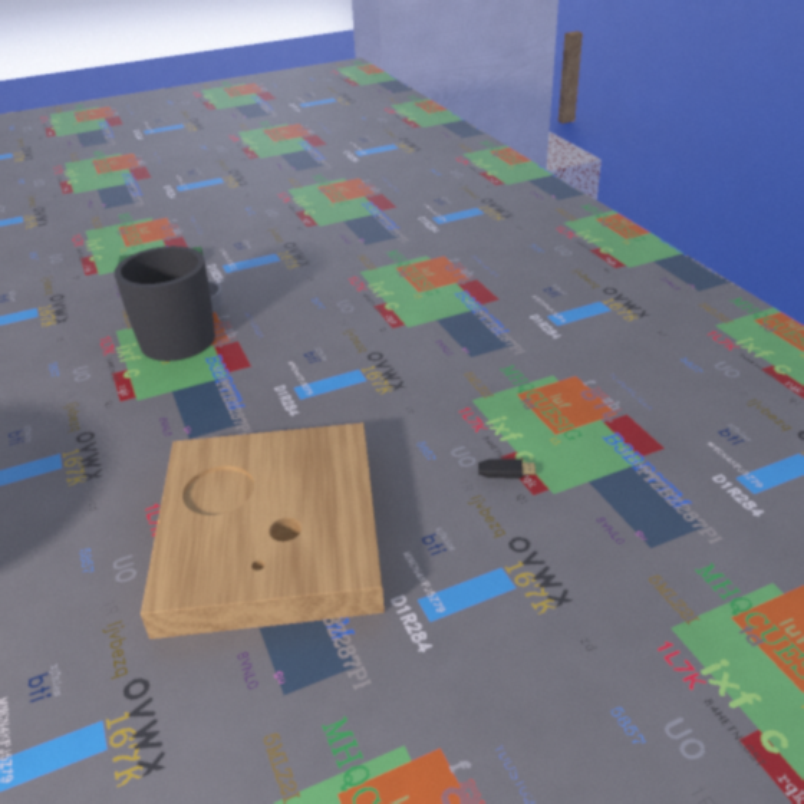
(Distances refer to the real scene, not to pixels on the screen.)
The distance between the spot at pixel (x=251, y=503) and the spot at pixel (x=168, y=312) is 18.2 cm.
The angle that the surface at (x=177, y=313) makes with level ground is 87°.
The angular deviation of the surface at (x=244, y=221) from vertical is 90°.
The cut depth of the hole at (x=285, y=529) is 1.2 cm.
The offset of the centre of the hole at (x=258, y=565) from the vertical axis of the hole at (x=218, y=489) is 6.2 cm.
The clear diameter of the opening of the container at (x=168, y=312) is 5.2 cm.
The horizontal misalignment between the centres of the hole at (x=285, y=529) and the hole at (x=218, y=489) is 5.0 cm.
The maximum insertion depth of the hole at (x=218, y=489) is 0.3 cm.
